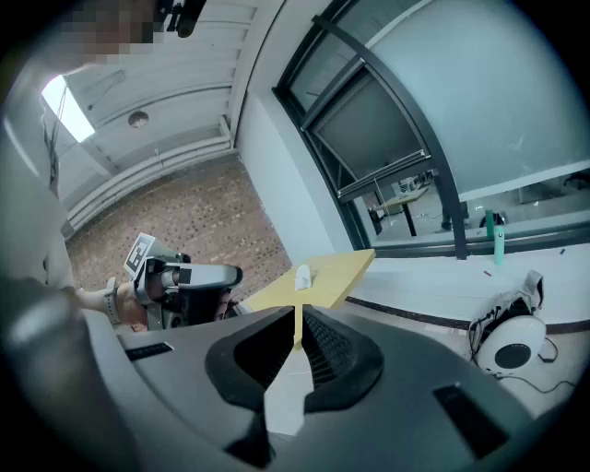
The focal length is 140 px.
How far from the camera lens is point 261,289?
2155mm

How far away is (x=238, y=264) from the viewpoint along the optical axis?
2.043 meters

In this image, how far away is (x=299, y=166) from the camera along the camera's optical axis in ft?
4.079

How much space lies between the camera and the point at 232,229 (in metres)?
2.050

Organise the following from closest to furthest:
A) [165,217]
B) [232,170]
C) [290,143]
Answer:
[290,143], [165,217], [232,170]

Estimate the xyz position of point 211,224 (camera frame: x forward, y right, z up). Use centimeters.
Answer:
(192.0, -124.8, 19.5)

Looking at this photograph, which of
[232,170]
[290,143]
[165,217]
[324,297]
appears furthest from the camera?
[232,170]

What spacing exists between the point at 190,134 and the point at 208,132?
0.289m

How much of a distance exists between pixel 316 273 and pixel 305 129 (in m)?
1.406

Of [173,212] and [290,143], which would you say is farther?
[173,212]

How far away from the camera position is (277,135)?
1.197 meters

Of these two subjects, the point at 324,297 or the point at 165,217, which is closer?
the point at 324,297

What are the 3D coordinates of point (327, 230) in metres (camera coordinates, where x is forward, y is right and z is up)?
(1.317, 0.317, 0.062)

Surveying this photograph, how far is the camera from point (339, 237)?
1378 mm

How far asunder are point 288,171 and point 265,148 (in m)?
0.461

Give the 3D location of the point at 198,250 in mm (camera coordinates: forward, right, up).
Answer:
(1810, -1403, -188)

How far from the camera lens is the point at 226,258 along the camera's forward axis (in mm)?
1975

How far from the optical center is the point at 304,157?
1.282m

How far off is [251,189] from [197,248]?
1253mm

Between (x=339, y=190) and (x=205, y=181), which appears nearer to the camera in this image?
(x=339, y=190)

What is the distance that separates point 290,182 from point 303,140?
47.4 cm

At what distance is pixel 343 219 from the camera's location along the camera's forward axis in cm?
138.8

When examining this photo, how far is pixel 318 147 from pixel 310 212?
26.86 inches
